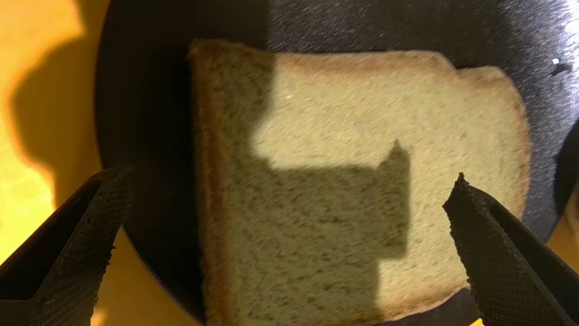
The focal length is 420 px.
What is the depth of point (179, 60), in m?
0.137
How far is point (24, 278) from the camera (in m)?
0.081
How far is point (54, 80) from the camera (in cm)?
13.8
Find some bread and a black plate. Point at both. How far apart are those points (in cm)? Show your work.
Bread: at (340, 136), depth ≈ 15.3 cm
Black plate: at (508, 21), depth ≈ 16.3 cm
Gap in the image plane ≈ 8.3 cm
Depth gap = 16.3 − 15.3 = 1.0 cm
Distance = √(gap in the image plane² + depth gap²) = √(8.3² + 1.0²) = 8.4 cm
